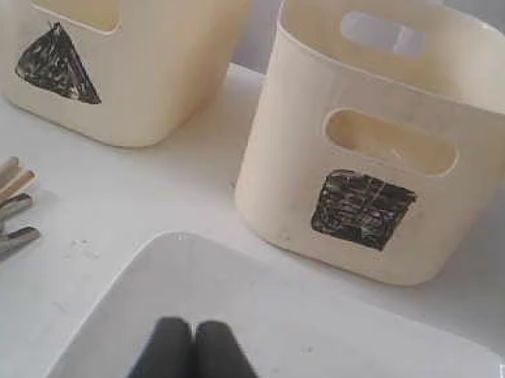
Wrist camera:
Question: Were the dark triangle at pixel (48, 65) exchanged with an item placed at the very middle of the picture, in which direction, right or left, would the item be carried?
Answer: left

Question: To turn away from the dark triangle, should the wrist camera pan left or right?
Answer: right

